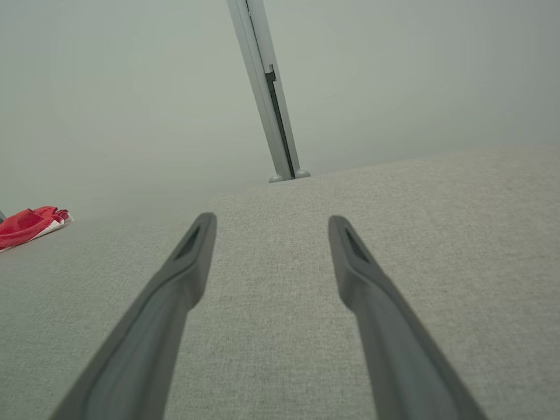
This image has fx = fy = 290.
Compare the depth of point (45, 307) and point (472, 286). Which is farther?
point (45, 307)
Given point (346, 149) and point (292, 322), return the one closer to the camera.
point (292, 322)
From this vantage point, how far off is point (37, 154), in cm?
81.2 centimetres
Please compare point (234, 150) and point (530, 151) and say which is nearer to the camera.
point (530, 151)
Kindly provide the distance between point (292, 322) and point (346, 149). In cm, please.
56.2 centimetres
